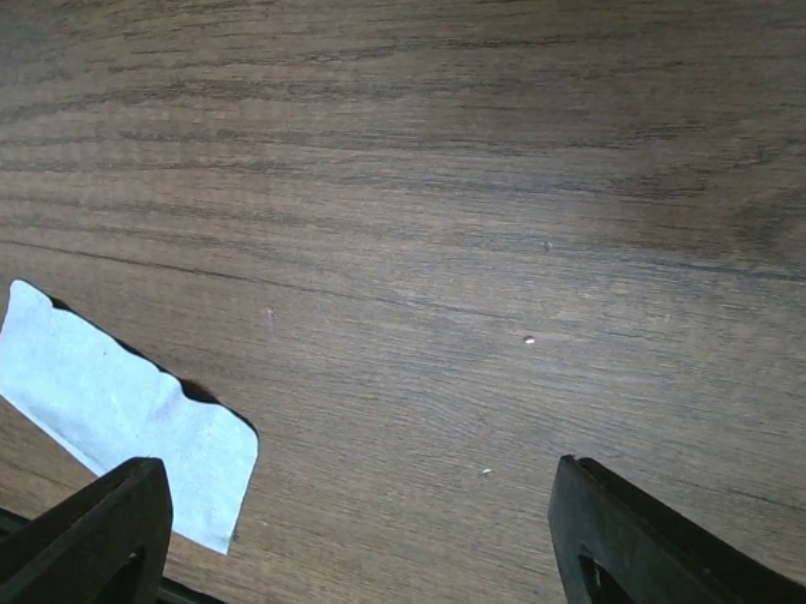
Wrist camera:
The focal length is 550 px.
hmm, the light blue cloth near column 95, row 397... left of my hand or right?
Left

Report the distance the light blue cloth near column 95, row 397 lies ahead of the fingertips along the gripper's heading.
Around 129 millimetres

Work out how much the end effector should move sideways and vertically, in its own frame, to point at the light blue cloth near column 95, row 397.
Left by 118 millimetres / down by 75 millimetres

